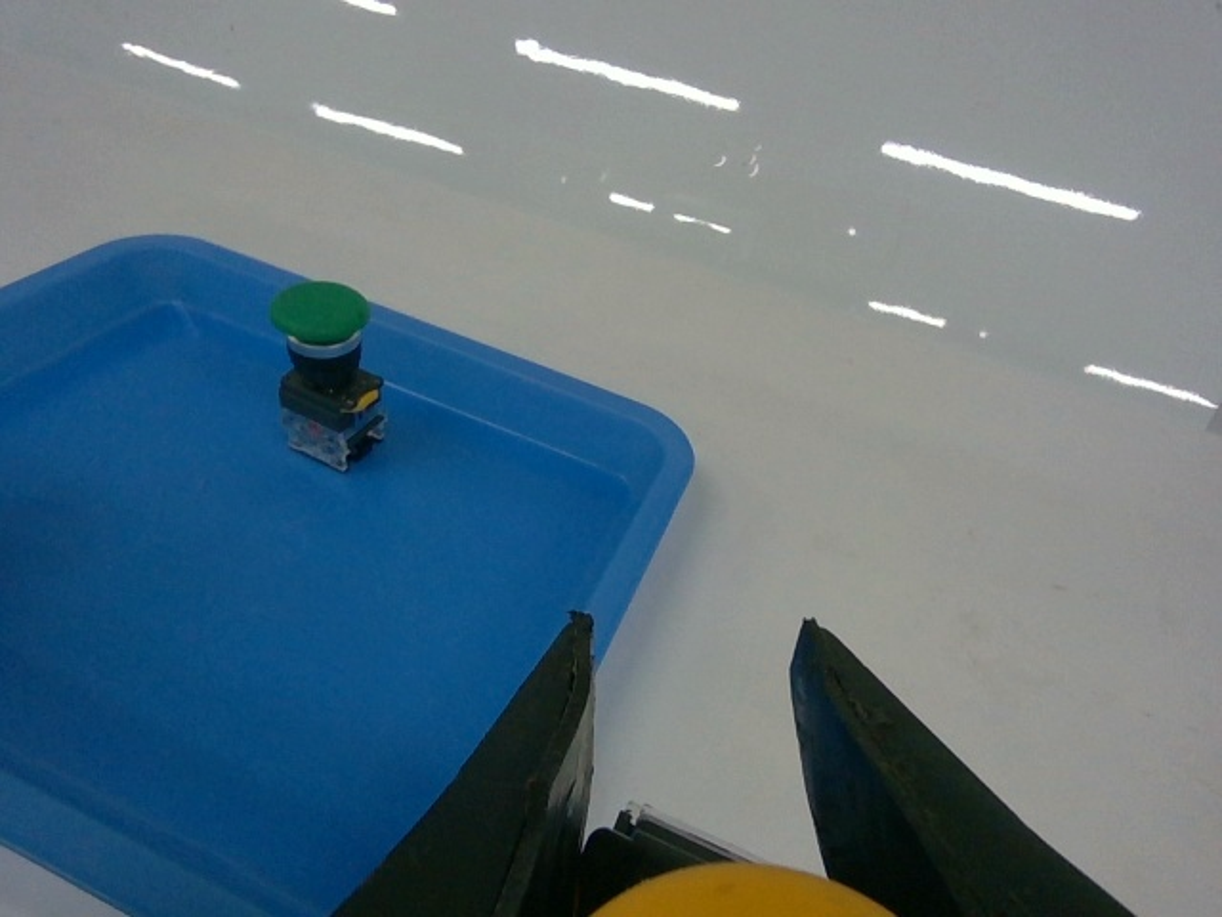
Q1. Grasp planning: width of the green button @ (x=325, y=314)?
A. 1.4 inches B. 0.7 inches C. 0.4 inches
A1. A

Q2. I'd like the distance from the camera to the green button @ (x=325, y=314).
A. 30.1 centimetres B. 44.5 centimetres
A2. A

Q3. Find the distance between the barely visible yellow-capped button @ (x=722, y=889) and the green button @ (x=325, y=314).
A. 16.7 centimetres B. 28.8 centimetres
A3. B

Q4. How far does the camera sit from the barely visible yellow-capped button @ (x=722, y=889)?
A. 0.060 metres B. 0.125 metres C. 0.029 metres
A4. A

